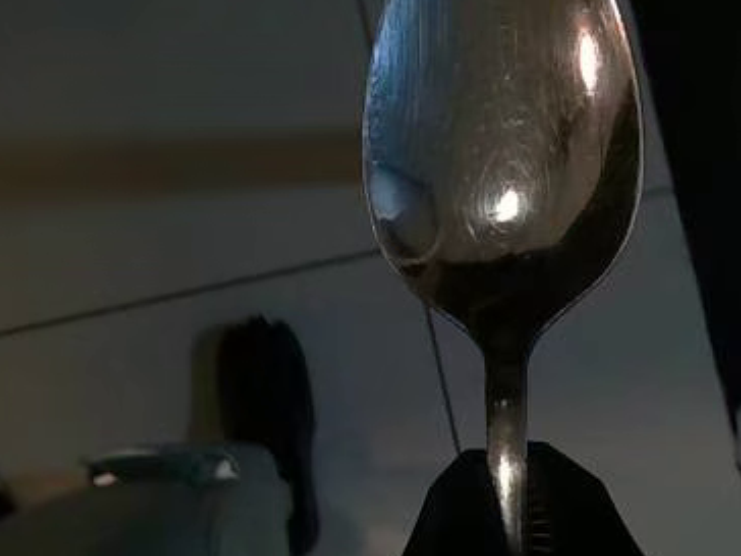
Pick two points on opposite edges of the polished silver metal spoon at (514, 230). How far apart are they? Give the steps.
Real span ~ 3.6 cm
Edges: (375, 230), (630, 230)
Apparent span = 630 - 375 = 255 px
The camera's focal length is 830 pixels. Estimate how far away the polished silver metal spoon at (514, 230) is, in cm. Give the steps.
Depth = focal length * real span / apparent span = 830 * 3.6 / 255 = 11.7 cm
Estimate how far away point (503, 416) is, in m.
0.11
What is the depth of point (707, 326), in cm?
65.8
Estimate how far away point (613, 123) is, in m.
0.11
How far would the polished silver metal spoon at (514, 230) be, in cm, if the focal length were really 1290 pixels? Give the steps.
Depth = focal length * real span / apparent span = 1290 * 3.6 / 255 = 18.2 cm
